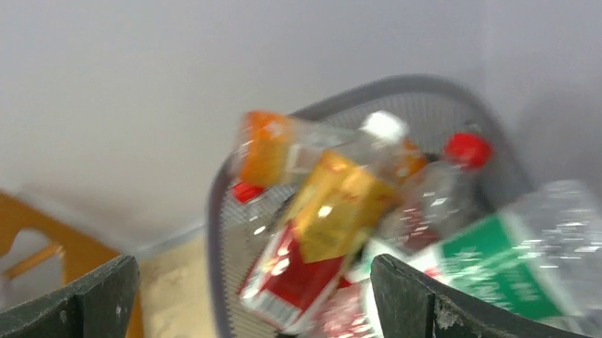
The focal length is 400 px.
For the next grasp on the white cap at (385, 126), shift left or shift right? Return JSON.
=> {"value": "right"}
Along the approach vector, what's the offset from the TCP to the bottle at (437, 209) (centimetres)? Return JSON.
=> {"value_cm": 12.3}
Going 7 centimeters along the direction the fingers point: short of the white cap at (385, 126) still? Return JSON.
=> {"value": true}
To get my fingers lined up with the bottle at (437, 209), which way and how far do I move sideways (centimetres)? Return JSON. Use signs: + is right.
=> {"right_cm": 14.4}
